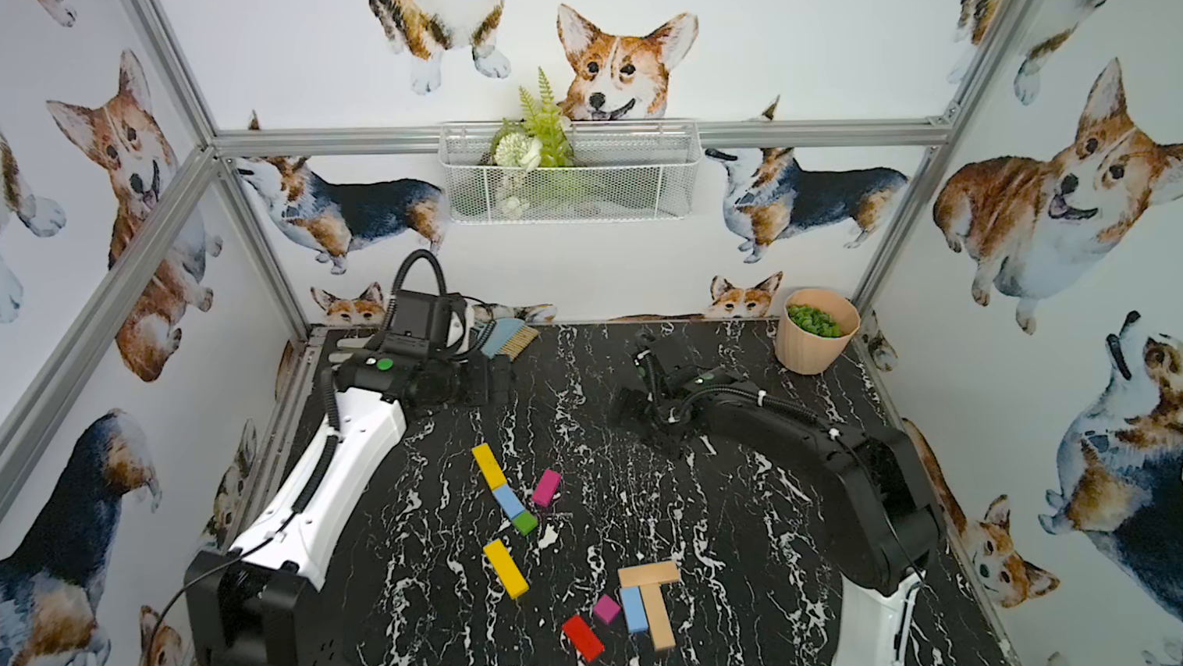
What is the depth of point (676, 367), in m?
0.775
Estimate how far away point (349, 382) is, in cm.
55.6
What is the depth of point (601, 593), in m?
0.877
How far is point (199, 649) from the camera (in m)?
0.446
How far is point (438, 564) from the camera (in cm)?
91.4
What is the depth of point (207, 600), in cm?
42.4
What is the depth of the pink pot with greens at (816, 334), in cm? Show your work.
Real size ≈ 17.0 cm
Endpoints: (804, 377), (828, 292)
Apparent size = √((828 − 804)² + (377 − 292)²) = 88 px
Focal length ≈ 580 px
Distance = focal length × real size / apparent size = 580 × 17.0 / 88 = 112.0 cm
